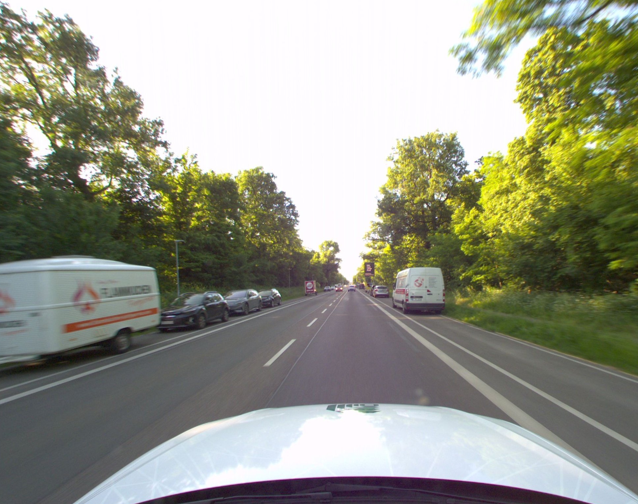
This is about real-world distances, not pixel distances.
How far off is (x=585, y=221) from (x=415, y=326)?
9702 mm

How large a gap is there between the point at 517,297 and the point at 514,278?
291 cm

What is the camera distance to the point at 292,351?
7.40 m

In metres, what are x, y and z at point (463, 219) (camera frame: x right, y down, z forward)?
(15.70, -3.44, 33.72)

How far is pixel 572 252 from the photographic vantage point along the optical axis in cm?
1309

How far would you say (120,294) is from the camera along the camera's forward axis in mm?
8742

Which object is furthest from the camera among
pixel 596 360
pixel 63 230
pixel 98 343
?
pixel 63 230

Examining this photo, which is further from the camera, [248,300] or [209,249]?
[209,249]

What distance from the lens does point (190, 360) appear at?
7002 millimetres

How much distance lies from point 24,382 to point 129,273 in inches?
138

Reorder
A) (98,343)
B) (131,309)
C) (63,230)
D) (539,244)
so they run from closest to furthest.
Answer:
(98,343) → (131,309) → (539,244) → (63,230)

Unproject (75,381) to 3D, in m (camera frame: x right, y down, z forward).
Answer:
(-4.35, 2.32, 5.97)

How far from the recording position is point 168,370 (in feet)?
20.7

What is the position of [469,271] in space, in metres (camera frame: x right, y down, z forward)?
(13.03, 1.64, 26.50)

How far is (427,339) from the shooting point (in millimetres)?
8377

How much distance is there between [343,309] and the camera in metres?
19.4

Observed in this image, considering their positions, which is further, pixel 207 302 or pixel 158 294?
pixel 207 302

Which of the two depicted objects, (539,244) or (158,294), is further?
(539,244)

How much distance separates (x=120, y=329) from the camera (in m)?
8.58

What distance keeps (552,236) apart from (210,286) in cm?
3340

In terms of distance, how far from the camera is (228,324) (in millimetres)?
14797

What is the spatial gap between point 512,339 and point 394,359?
4298 millimetres

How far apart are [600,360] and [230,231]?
3915 cm
